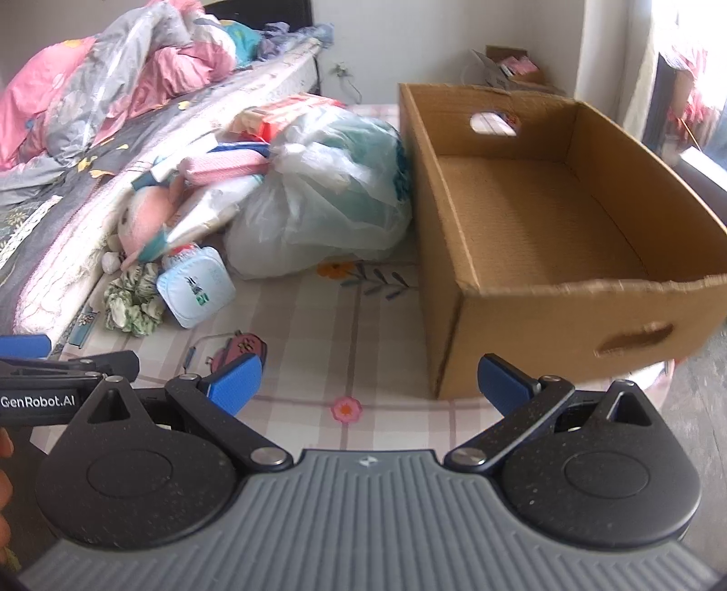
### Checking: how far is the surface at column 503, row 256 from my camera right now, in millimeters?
Its depth is about 335 mm.

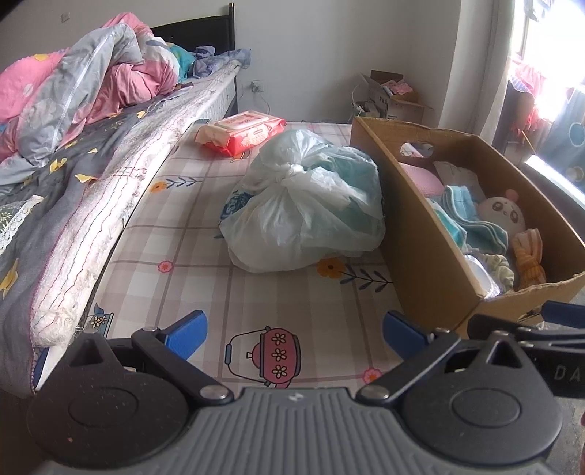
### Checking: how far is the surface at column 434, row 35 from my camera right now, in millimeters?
Its depth is about 1230 mm.

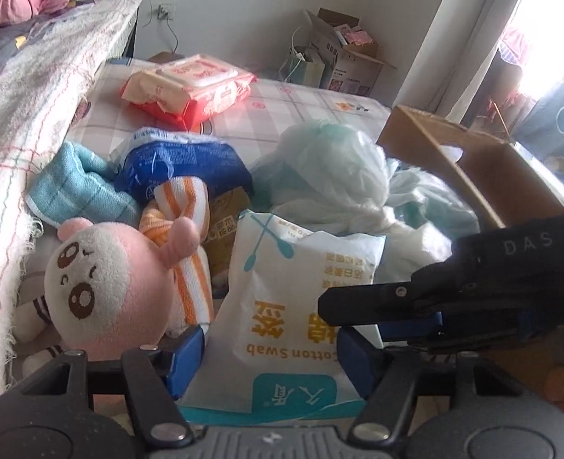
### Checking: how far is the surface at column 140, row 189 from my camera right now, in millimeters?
Its depth is about 278 mm.

